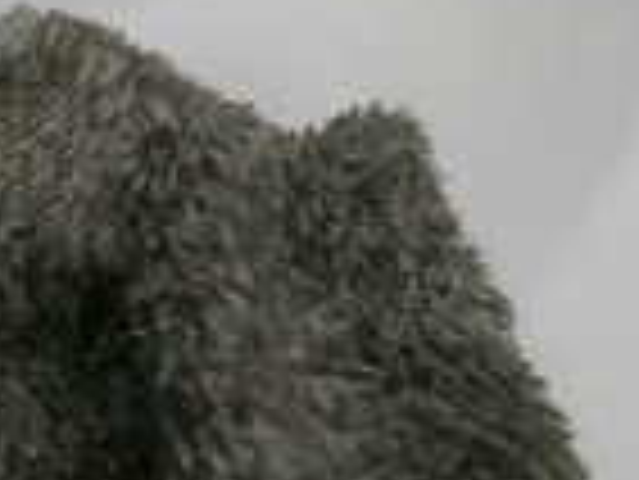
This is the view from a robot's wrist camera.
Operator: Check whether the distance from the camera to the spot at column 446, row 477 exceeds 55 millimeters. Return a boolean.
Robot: True
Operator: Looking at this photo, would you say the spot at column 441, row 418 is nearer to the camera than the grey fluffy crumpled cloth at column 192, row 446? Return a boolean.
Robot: False
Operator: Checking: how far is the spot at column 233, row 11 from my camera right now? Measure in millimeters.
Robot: 223 millimeters
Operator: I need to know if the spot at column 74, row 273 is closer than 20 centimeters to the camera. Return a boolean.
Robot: True
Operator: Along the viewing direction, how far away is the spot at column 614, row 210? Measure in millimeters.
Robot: 222 millimeters
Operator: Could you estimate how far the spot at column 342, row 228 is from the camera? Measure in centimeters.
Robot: 15.3 centimeters
